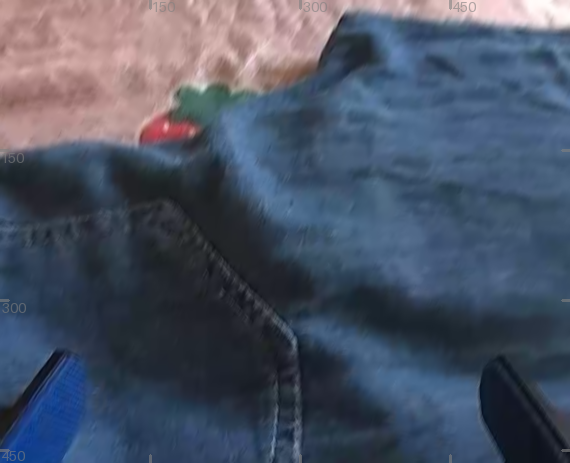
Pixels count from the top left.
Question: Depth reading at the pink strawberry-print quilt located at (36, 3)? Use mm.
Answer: 236 mm

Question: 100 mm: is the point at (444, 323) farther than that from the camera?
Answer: Yes

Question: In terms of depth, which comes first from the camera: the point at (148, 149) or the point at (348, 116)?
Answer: The point at (148, 149)

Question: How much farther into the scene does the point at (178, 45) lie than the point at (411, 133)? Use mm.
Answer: 47 mm

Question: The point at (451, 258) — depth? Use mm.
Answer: 146 mm

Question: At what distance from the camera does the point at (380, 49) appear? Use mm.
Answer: 197 mm

